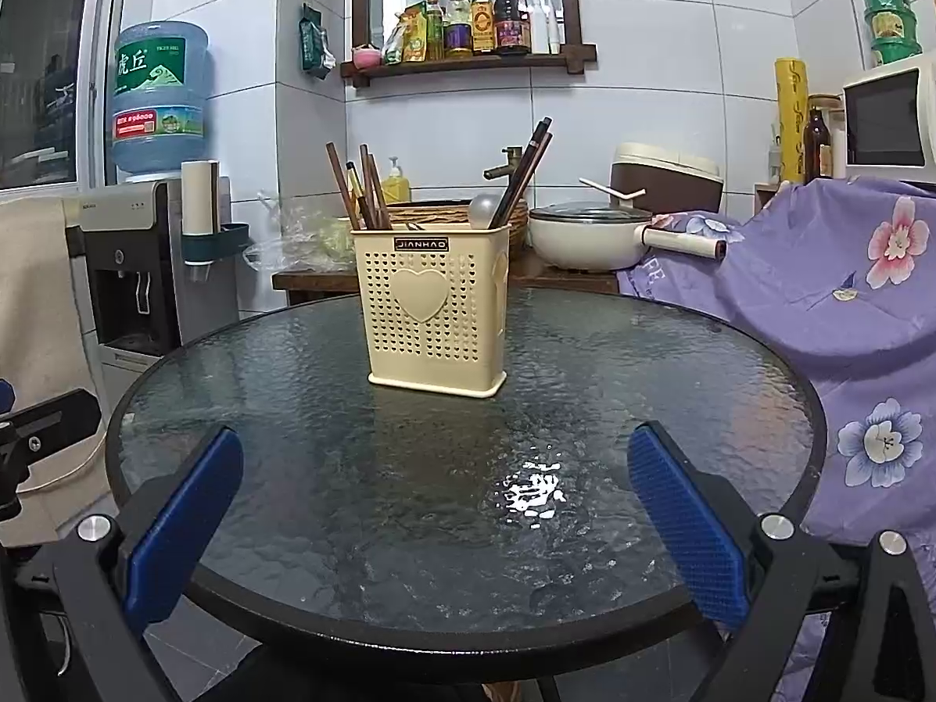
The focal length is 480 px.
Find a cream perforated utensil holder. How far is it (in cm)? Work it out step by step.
Pixel: (431, 284)
Opposite edges: (430, 224), (430, 391)
Span in pixels = 391 - 224 = 167 px
Real span ≈ 16.0 cm
Depth = focal length × real span / span in pixels = 480 × 16.0 / 167 = 46.0 cm
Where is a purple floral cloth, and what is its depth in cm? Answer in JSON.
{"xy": [822, 273], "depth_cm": 68.0}
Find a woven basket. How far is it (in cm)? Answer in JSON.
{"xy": [435, 210], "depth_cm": 102.8}
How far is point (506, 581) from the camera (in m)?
0.218
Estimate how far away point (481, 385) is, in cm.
44.1
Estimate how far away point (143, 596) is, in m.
0.060
